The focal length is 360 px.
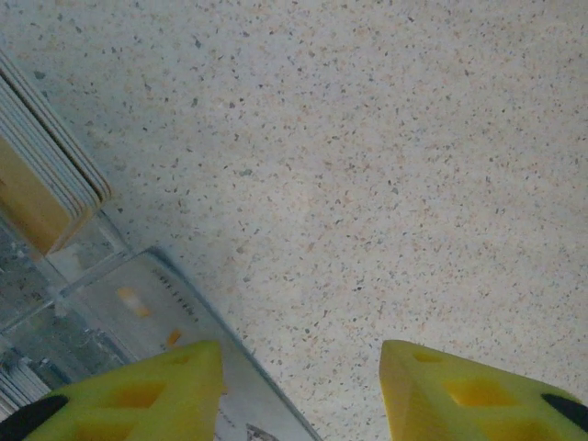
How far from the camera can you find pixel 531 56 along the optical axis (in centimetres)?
28.5

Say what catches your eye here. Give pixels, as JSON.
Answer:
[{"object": "pale card", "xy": [156, 317]}, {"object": "tray", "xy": [92, 266]}]

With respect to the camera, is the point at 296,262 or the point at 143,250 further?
the point at 296,262

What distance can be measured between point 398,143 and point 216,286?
0.150 m

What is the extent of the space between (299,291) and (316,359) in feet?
0.149

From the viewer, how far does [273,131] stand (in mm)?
211

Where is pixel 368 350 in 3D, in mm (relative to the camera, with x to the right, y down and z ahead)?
(49, 84, 238)

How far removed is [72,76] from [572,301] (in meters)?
0.401

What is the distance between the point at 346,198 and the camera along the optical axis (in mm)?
229

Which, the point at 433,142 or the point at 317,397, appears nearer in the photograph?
the point at 317,397

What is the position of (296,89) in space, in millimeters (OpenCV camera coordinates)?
(1, -81, 215)

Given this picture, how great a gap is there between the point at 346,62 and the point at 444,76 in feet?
0.257

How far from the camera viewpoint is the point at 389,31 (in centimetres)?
23.7

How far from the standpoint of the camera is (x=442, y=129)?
255 mm

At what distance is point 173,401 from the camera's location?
0.063 meters

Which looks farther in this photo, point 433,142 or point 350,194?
point 433,142

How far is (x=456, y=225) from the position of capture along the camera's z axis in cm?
26.1

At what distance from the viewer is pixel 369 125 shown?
0.234 metres
